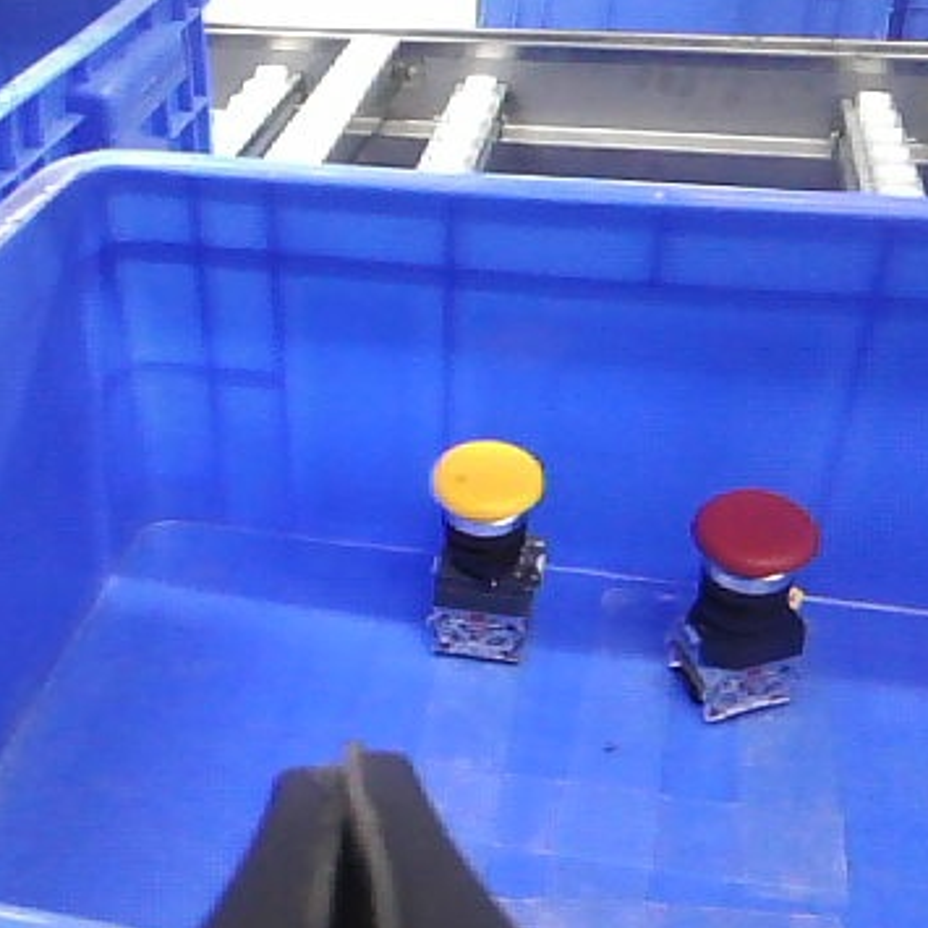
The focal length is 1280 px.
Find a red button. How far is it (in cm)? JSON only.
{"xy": [751, 534], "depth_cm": 39.7}
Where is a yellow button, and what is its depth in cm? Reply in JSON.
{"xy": [490, 482], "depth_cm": 42.0}
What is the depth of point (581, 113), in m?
0.927
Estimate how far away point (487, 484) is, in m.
0.420
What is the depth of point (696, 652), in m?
0.427
